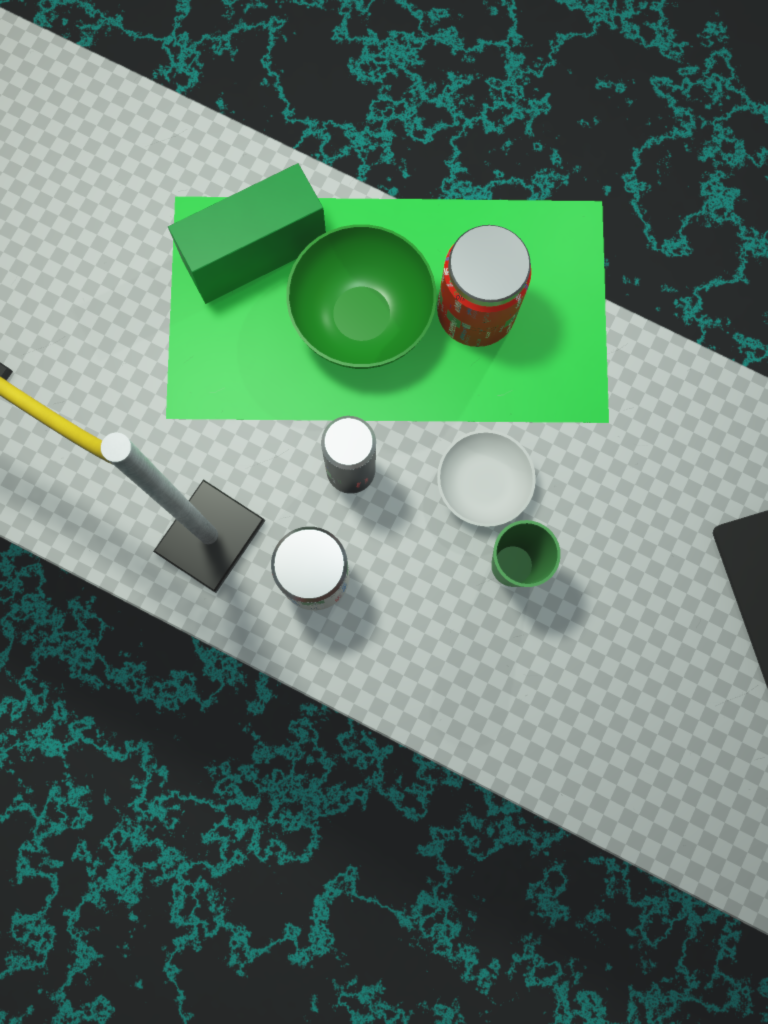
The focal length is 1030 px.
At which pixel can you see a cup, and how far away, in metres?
(525, 554), 1.104 metres

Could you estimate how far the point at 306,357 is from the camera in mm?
1141

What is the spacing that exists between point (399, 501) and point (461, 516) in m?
0.07

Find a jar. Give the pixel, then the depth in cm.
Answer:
[483, 285], 101.8 cm

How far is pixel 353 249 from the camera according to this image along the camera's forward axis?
3.718 ft

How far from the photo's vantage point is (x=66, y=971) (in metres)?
1.73

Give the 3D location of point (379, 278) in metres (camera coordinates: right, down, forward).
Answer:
(-0.005, -0.260, 1.150)

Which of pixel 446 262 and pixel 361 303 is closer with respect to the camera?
pixel 446 262

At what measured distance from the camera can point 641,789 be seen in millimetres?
1070

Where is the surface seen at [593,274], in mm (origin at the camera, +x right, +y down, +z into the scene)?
(235, -267, 1162)

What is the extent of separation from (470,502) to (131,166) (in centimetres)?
54.3

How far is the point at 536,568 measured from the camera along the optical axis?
1.08 m

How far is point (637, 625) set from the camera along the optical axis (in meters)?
1.10

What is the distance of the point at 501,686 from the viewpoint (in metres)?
1.08

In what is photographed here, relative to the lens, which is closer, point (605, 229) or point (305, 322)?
point (305, 322)

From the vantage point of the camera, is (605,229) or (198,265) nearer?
(198,265)

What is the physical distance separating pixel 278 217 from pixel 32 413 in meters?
0.35

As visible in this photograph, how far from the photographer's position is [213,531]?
1.06 m

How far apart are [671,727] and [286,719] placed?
87.1cm
